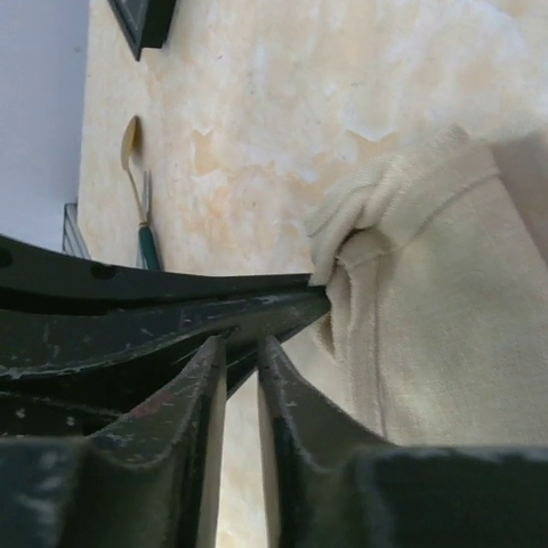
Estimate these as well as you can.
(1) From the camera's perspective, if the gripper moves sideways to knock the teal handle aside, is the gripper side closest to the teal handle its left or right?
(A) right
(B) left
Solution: (B)
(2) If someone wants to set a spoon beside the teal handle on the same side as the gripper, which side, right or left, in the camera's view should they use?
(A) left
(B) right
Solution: (B)
